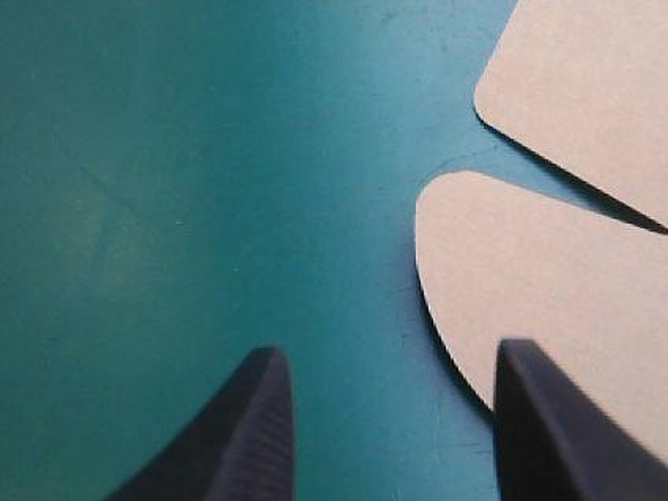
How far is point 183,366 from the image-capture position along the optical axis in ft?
1.010

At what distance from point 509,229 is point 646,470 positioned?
233mm

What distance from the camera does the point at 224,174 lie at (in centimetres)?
34.5

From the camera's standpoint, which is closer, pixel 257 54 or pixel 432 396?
pixel 432 396

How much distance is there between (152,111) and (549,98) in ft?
0.599

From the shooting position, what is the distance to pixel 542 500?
0.298 ft

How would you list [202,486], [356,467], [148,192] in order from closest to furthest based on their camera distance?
1. [202,486]
2. [356,467]
3. [148,192]

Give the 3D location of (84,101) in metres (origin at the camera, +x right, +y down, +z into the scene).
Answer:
(-0.118, -0.071, 0.375)

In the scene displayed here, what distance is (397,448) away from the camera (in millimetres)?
283

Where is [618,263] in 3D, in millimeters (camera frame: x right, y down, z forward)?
(110, 5, 298)

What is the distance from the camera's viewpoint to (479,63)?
35.4cm

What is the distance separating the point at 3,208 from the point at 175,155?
77mm

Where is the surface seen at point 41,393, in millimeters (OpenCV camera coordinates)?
(-111, 54, 311)

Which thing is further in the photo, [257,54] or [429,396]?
[257,54]

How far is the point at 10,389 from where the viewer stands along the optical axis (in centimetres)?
31.4

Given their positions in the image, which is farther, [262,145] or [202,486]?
[262,145]

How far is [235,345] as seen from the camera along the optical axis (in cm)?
30.8

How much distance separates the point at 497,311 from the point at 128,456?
0.476 ft

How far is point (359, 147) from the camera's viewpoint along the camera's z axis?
342 mm

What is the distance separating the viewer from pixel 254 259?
1.063 ft

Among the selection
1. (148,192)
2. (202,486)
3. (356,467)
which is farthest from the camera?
(148,192)

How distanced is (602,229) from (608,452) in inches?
9.30

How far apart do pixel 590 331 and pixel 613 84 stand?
0.393ft
